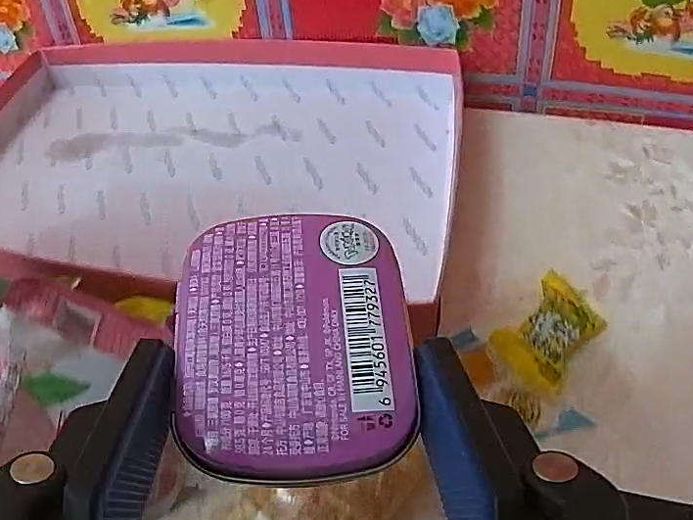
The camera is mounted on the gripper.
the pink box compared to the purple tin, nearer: the purple tin
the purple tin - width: 46 millimeters
